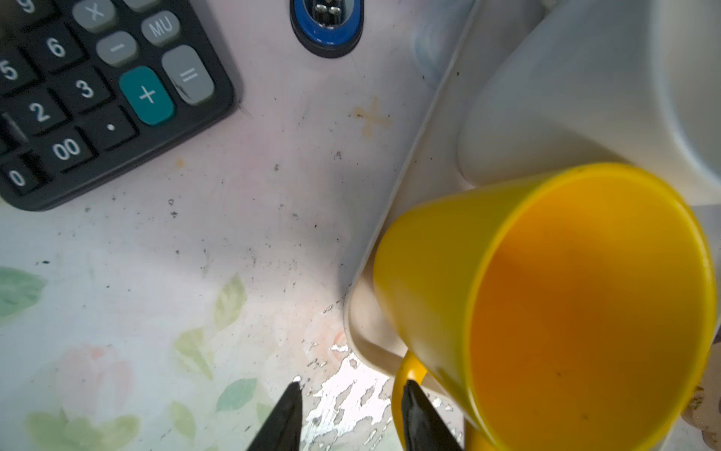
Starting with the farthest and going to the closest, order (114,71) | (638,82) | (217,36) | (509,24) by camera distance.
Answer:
(509,24) > (217,36) > (114,71) > (638,82)

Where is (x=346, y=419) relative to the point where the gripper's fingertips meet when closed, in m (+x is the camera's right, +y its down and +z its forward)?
(-0.002, 0.055, 0.072)

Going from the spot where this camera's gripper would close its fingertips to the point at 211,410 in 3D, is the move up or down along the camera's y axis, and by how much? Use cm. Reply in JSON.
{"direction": "down", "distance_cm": 4.2}

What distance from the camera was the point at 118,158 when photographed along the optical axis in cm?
12.6

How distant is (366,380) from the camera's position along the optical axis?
16.6 cm

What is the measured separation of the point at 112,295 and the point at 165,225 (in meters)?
0.046

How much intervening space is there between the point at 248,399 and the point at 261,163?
0.133m

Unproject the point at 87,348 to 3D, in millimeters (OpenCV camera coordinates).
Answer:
(-147, 53, 141)

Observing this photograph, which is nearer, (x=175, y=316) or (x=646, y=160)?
(x=646, y=160)

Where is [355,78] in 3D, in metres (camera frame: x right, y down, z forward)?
(0.002, -0.094, 0.152)

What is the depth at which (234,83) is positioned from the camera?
0.143m

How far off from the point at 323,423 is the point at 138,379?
11.3 cm

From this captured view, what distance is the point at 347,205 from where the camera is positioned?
0.157m

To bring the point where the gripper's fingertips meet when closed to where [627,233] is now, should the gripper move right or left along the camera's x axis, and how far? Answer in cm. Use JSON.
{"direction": "right", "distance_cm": 9.2}

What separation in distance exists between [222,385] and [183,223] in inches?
3.65

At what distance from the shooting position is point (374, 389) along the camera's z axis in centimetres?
16.7

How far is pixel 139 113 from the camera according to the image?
4.83 inches

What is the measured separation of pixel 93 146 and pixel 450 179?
0.633 feet

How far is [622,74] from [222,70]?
15.6cm

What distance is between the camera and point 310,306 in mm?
158

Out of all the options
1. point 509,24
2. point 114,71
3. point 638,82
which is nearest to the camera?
point 638,82

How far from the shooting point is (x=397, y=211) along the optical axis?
159 mm

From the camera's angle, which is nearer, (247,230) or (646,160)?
(646,160)

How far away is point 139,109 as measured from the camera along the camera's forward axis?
12.2cm

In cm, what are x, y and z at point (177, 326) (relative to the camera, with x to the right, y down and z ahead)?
(-10.1, 4.3, 14.7)

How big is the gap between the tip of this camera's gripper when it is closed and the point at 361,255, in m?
0.080
